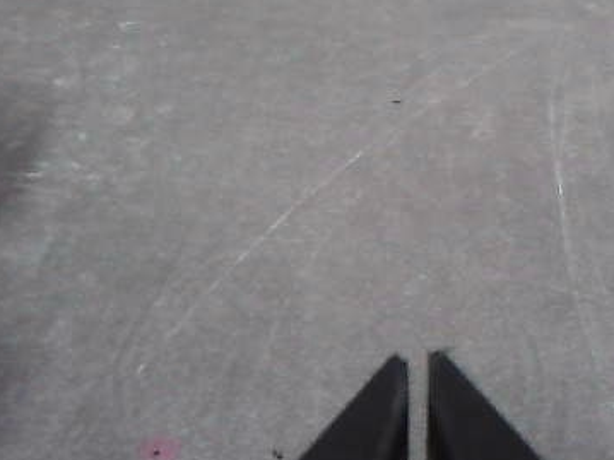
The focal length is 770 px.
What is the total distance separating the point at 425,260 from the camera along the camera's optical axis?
13.01 inches

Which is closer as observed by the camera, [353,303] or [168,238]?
[353,303]

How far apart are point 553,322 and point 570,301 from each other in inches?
0.63

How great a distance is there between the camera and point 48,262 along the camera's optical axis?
1.069ft

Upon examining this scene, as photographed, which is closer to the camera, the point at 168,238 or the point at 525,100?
the point at 168,238

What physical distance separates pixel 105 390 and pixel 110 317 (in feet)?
0.118

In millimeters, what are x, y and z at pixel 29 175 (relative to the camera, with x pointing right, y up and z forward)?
(-126, 26, 376)

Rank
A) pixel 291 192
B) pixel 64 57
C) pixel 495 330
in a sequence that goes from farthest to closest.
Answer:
pixel 64 57
pixel 291 192
pixel 495 330

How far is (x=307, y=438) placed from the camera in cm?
25.7

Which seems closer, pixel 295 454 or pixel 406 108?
pixel 295 454

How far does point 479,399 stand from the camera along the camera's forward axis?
10.4 centimetres

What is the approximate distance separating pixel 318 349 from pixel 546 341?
8.8 cm

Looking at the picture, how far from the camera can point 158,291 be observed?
12.34 inches

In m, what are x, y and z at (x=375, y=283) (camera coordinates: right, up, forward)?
(0.028, -0.022, 0.319)

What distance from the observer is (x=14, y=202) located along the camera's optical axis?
35.8 cm

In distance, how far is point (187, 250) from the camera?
1.094 feet

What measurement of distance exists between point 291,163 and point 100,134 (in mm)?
98

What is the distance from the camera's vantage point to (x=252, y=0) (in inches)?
22.24

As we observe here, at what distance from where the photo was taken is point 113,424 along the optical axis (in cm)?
26.2

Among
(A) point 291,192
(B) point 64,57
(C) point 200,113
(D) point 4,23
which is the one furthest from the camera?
(D) point 4,23

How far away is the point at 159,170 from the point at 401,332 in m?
0.153

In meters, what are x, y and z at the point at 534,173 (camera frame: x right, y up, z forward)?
(0.118, 0.029, 0.389)

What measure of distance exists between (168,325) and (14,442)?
0.064 metres
